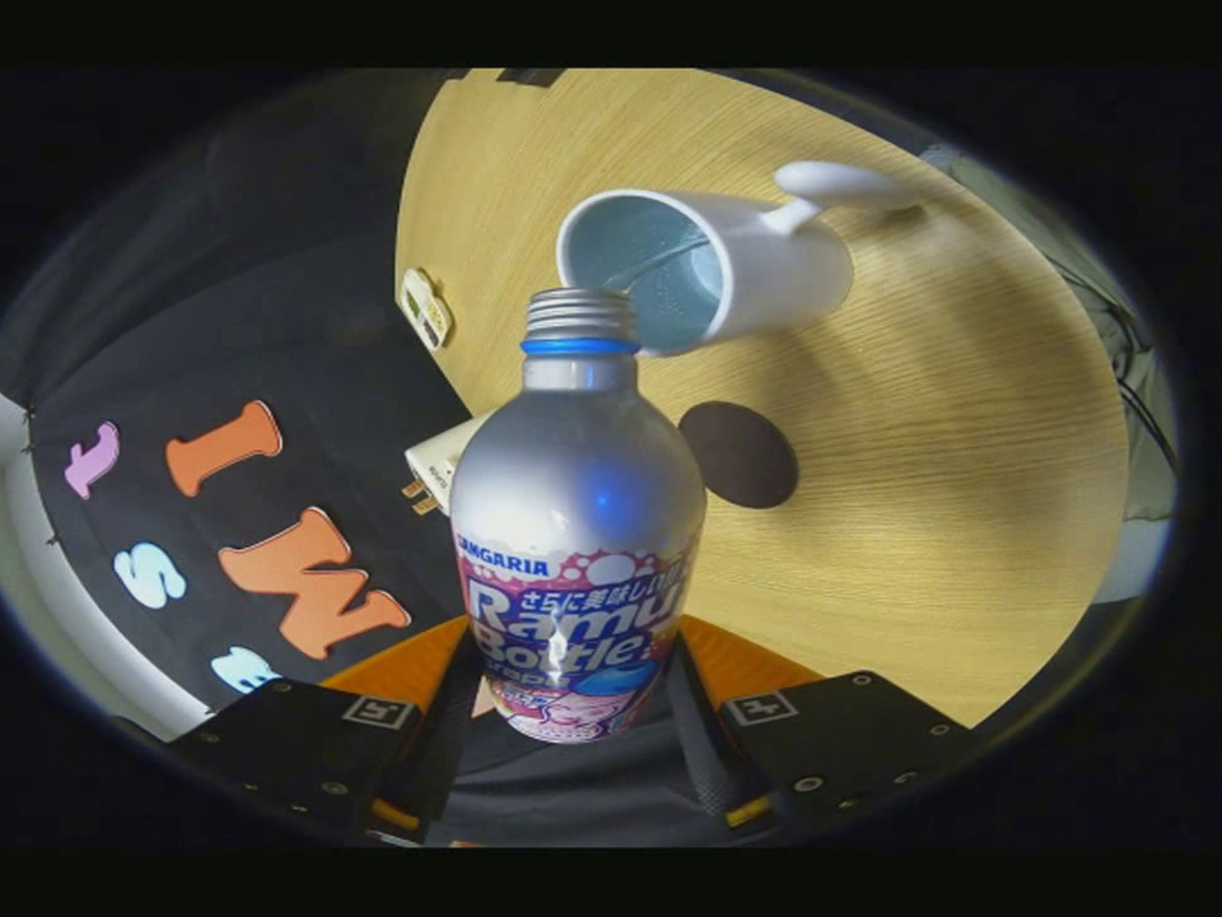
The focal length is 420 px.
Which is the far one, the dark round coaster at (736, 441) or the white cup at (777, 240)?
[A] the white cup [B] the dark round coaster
[B]
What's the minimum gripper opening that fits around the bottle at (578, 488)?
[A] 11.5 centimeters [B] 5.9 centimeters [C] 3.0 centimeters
[B]
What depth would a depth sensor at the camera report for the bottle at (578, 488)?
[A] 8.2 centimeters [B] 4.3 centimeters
[A]
